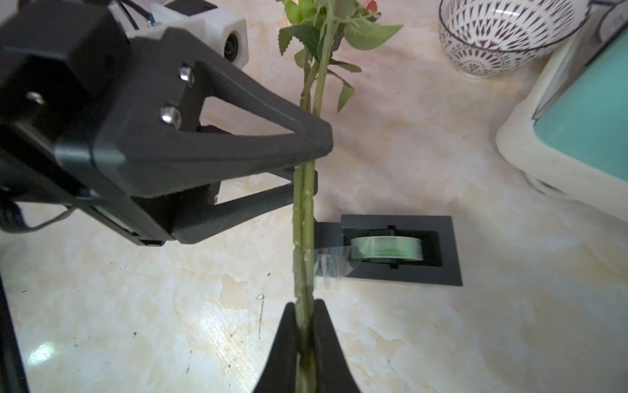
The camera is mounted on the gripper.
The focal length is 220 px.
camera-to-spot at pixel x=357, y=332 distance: 18.9 centimetres
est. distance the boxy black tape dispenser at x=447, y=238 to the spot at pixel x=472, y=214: 7.9 centimetres
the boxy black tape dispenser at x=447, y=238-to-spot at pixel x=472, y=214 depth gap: 5.3 centimetres
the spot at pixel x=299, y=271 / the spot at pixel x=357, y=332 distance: 14.2 centimetres
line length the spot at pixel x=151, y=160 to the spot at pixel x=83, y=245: 35.5 centimetres
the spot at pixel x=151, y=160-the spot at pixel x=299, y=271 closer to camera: The spot at pixel x=151, y=160
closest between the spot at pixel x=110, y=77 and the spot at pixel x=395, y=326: The spot at pixel x=110, y=77
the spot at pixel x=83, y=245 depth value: 29.7 centimetres
